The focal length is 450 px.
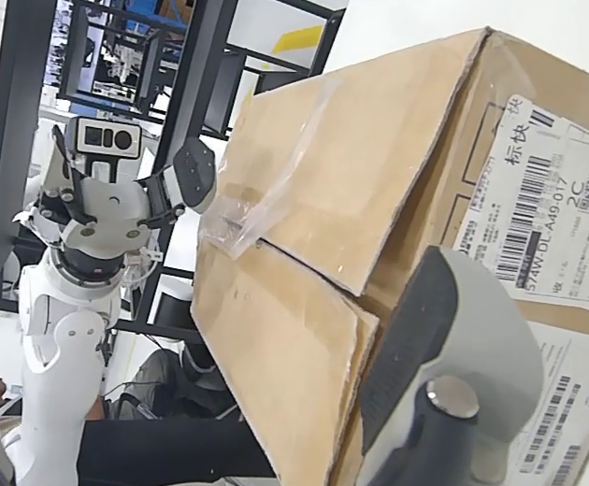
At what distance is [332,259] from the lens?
253 mm

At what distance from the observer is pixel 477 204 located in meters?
0.218

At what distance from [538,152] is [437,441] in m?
0.188

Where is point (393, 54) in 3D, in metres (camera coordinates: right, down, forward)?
(0.051, -0.099, 0.246)

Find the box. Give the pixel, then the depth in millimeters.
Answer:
(350, 177), 255 millimeters

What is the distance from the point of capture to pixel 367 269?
0.224m

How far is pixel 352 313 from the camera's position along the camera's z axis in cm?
23.6

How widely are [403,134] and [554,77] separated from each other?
6.8 centimetres

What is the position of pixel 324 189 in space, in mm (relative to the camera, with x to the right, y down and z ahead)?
(16, -31, 274)

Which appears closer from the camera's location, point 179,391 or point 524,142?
point 524,142

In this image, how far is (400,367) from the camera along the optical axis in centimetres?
8.7

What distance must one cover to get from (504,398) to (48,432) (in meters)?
0.496

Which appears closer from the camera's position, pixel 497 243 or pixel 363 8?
pixel 497 243

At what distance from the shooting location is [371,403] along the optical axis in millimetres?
91

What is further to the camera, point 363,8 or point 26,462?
point 363,8

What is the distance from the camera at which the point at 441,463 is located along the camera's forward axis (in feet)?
0.232

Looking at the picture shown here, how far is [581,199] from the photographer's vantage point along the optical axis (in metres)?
0.240

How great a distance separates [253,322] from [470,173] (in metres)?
0.190
